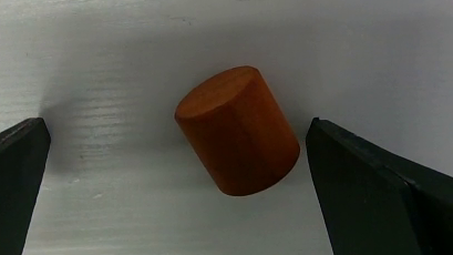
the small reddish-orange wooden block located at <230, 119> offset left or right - 1.6 centimeters right
